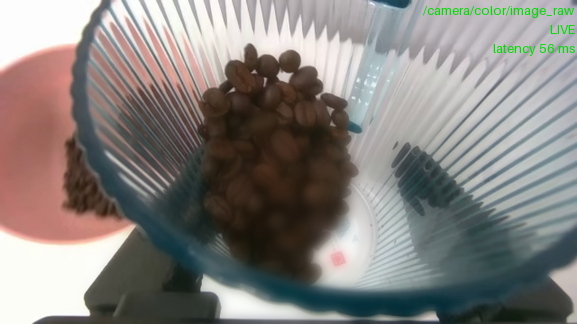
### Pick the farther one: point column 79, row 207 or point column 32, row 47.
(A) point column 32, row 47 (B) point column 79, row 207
A

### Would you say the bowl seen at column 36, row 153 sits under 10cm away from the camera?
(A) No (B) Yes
A

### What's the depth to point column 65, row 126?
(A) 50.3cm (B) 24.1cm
B

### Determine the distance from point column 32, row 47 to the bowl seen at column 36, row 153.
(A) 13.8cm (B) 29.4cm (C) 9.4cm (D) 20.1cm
A

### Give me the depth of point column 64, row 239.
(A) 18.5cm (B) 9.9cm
A

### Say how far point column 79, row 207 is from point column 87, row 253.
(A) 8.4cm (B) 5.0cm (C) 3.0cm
B

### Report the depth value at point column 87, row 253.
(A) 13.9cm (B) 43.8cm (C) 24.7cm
C

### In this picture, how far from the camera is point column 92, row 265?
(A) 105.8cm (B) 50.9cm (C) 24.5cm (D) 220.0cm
C

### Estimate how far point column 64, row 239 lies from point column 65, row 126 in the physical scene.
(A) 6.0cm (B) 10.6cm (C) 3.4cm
B

